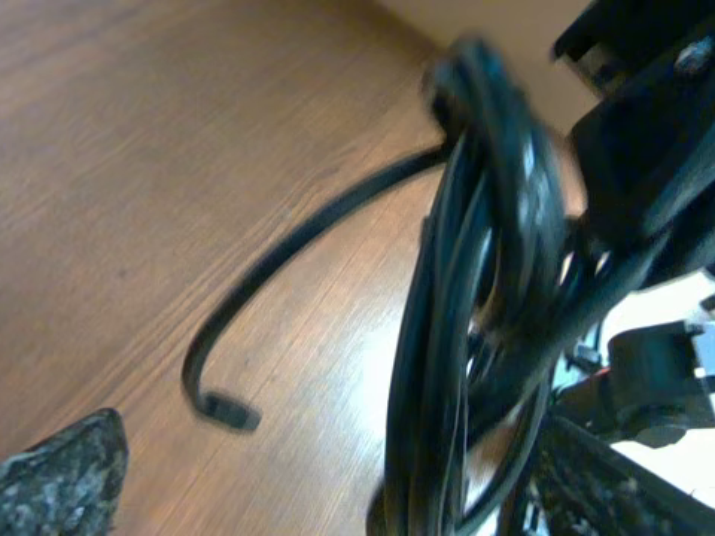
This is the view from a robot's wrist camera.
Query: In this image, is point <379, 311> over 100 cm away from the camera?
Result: no
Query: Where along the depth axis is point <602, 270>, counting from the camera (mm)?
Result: I'd estimate 98 mm.
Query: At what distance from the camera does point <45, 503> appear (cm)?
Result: It's about 6.6 cm away.
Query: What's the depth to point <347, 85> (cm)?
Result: The camera is 68.2 cm from point <347, 85>.
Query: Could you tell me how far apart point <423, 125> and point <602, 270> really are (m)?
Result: Just about 0.645 m.
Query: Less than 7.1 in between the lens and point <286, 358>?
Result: no
